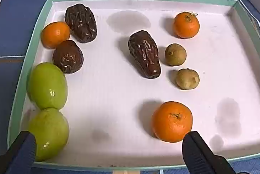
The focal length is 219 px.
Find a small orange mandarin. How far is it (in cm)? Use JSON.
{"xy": [55, 35], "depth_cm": 25.0}
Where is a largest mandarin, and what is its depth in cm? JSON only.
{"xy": [171, 121], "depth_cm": 18.0}
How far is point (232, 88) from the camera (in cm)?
23.0
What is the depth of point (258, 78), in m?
0.236
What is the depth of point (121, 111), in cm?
22.1
